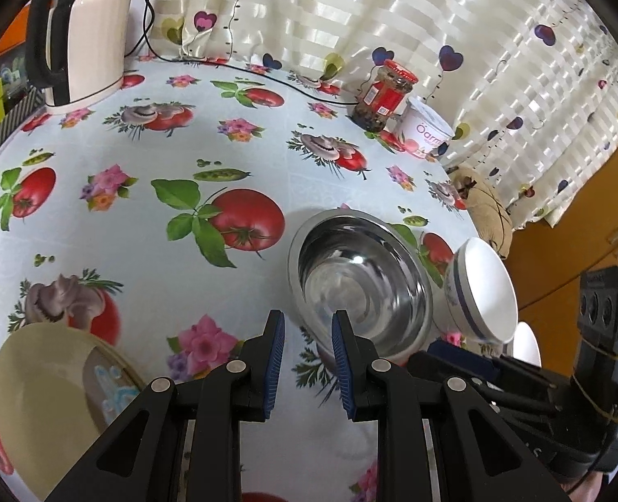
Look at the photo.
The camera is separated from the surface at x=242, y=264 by 19.1cm.
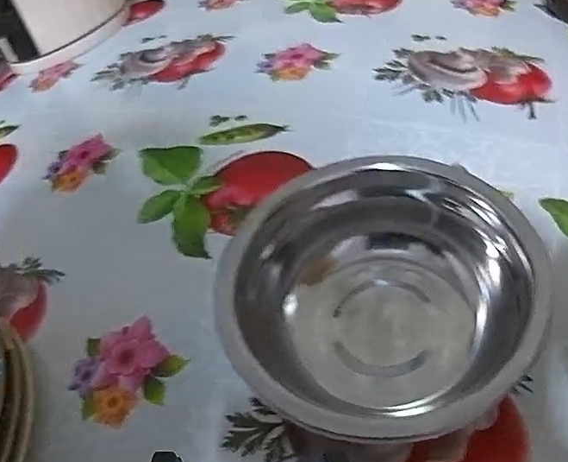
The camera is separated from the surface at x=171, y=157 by 33.3cm.
